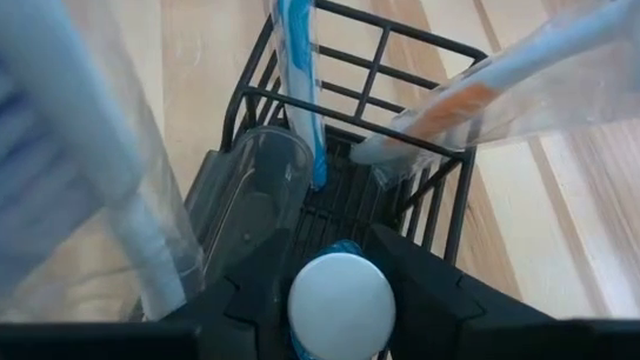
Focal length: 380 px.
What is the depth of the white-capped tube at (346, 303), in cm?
7.8
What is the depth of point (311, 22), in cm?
12.0
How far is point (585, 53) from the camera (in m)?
0.060
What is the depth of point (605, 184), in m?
0.222
